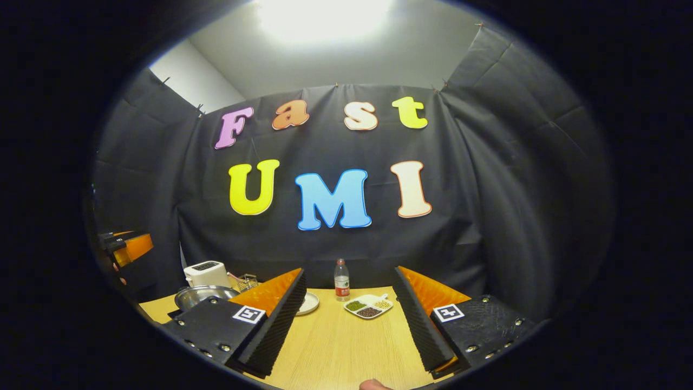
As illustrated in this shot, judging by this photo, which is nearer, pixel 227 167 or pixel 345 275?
pixel 345 275

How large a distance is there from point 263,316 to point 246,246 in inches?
34.83

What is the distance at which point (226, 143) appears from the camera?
33.48 inches

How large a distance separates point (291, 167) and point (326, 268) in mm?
588

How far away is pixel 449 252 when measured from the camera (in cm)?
69.4

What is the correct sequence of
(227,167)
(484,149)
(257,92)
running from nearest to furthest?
(484,149) → (227,167) → (257,92)

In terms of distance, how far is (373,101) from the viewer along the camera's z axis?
0.890 m

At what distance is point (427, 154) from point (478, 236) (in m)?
0.541

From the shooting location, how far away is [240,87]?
1.634 meters

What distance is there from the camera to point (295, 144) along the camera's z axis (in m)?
0.848

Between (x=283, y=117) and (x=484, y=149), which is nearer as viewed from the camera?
(x=484, y=149)

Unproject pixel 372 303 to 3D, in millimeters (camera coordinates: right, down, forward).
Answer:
(97, 453, 549)

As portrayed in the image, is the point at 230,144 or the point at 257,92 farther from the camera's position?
the point at 257,92

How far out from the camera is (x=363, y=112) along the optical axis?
34.41 inches

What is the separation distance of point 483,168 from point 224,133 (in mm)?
1511

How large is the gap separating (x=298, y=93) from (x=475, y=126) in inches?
43.16

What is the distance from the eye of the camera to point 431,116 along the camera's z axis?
2.803 feet

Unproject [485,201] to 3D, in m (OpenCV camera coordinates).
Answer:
(0.624, 0.013, 0.601)

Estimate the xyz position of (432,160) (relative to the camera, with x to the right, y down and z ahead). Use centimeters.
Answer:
(43.8, -22.6, 80.1)

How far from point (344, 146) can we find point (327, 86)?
56.3 cm

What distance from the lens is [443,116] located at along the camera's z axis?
0.822m

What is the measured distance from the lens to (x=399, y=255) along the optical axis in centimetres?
73.5

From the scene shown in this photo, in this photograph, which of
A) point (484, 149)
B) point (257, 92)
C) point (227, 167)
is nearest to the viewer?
point (484, 149)
